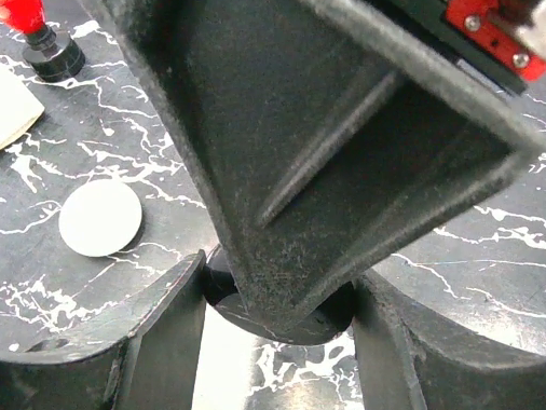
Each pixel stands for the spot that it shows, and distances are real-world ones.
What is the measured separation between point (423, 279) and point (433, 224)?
0.174 m

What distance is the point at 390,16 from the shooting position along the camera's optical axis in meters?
0.064

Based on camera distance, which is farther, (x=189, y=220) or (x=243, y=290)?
(x=189, y=220)

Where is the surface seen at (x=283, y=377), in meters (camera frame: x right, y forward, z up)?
(0.005, 0.218, -0.090)

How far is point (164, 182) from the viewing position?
285 millimetres

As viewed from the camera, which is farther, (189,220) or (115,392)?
(189,220)

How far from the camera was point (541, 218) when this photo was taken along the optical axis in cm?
24.2

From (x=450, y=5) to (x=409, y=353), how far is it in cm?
5.7

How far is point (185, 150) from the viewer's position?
8.0 cm

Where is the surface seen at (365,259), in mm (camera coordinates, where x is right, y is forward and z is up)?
(19, 86, -11)

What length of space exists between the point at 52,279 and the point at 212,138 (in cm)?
22.5

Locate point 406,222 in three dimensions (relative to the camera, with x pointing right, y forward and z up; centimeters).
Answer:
(2.5, 7.8, -0.3)

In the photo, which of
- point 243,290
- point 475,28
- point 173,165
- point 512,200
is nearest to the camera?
point 475,28

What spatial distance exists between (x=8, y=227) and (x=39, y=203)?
0.97 inches

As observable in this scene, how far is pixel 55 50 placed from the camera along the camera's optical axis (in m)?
0.329

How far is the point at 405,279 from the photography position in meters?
0.235

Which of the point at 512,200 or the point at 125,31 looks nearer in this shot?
the point at 125,31

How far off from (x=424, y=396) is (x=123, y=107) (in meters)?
0.307

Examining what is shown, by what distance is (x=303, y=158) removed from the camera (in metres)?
0.079

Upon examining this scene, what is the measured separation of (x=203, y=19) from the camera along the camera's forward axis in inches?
2.74

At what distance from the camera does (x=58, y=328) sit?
246 millimetres

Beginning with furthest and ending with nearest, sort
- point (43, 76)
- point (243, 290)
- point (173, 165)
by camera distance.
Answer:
point (43, 76) → point (173, 165) → point (243, 290)

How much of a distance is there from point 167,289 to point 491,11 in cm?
9.2
